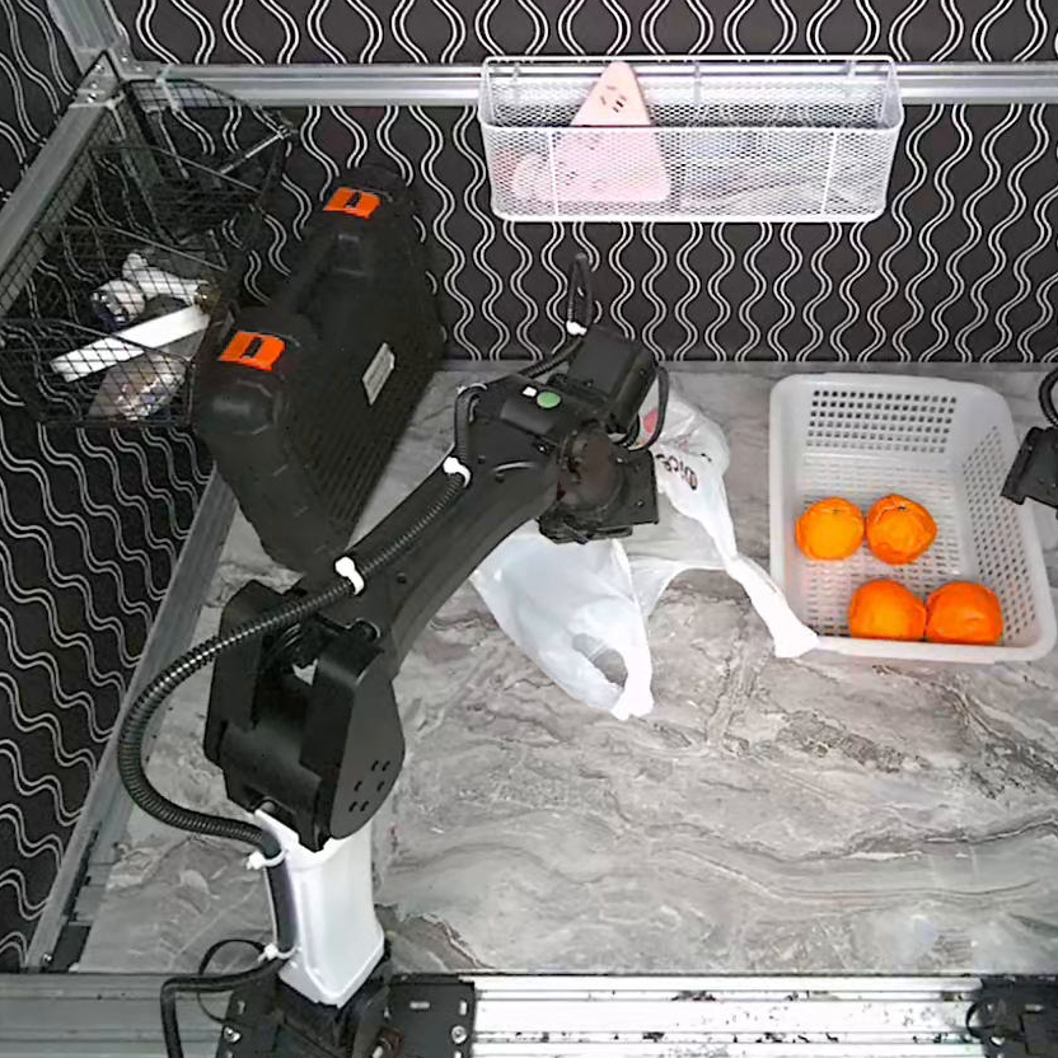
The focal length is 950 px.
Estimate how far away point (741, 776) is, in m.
0.898
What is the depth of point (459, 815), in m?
0.876
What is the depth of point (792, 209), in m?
0.927
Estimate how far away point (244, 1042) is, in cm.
75.1
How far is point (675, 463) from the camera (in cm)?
90.1
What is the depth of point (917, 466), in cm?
111.2
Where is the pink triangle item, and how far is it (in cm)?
(611, 153), 88.0 cm
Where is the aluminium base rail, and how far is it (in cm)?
(529, 1037), 77.0 cm
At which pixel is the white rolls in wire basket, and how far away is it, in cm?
(153, 318), 76.4 cm
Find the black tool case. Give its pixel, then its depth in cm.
(307, 407), 89.8 cm
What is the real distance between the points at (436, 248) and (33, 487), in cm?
49.8
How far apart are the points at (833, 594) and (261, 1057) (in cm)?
65.3
